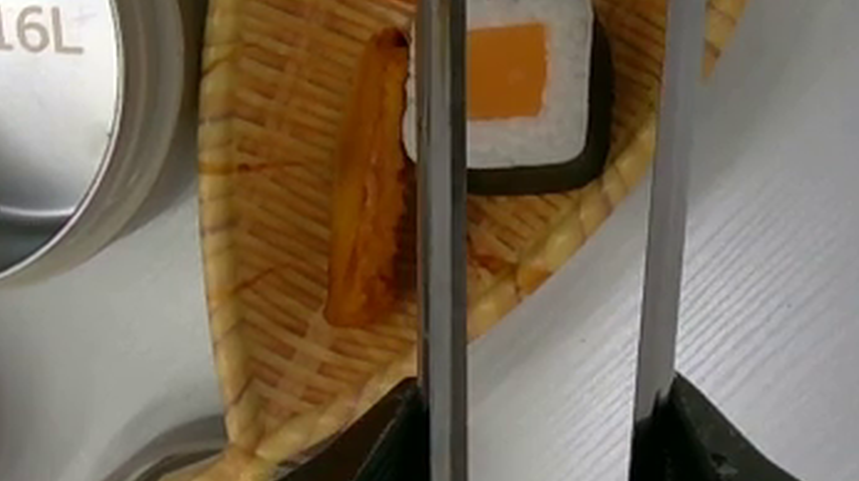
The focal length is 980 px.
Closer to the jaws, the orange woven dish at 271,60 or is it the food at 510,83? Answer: The food
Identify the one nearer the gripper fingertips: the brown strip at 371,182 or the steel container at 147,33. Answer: The brown strip
